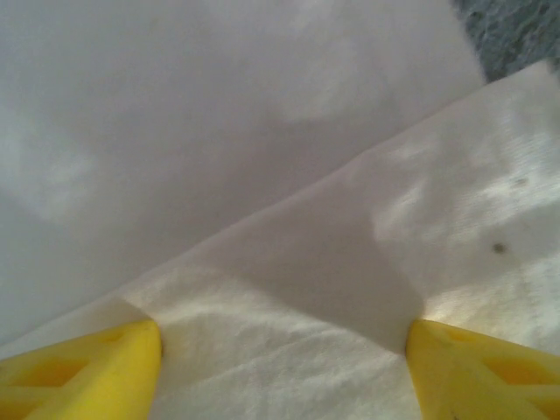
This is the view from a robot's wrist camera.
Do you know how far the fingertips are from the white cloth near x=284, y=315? 0.2 inches
